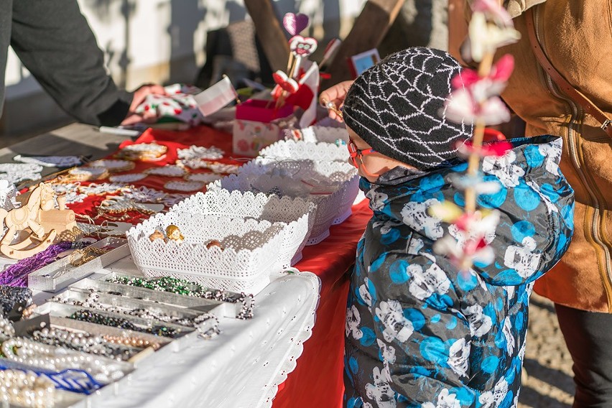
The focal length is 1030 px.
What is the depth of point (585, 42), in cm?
170.1
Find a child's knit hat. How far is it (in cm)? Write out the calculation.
Pixel: (407, 107)
Edge pixels: (384, 59), (434, 166)
Apparent size = sqrt((434 - 384)^2 + (166 - 59)^2) = 118 px
Real size ≈ 16.2 cm
Distance = focal length * real size / apparent size = 1030 * 16.2 / 118 = 141.4 cm
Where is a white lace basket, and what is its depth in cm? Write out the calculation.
Pixel: (215, 259)
Edge pixels: (128, 243), (276, 255)
Apparent size = sqrt((276 - 128)^2 + (255 - 243)^2) = 148 px
Real size ≈ 21.7 cm
Distance = focal length * real size / apparent size = 1030 * 21.7 / 148 = 151.0 cm
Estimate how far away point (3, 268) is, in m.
1.567
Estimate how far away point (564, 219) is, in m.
1.514
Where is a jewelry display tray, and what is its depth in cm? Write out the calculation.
Pixel: (161, 295)
Edge pixels: (72, 284), (240, 309)
Apparent size = sqrt((240 - 72)^2 + (309 - 284)^2) = 170 px
Real size ≈ 24.1 cm
Distance = focal length * real size / apparent size = 1030 * 24.1 / 170 = 146.0 cm
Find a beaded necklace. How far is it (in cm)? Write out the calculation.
Pixel: (190, 291)
Edge pixels: (108, 279), (252, 304)
Apparent size = sqrt((252 - 108)^2 + (304 - 279)^2) = 146 px
Real size ≈ 20.9 cm
Distance = focal length * real size / apparent size = 1030 * 20.9 / 146 = 147.4 cm
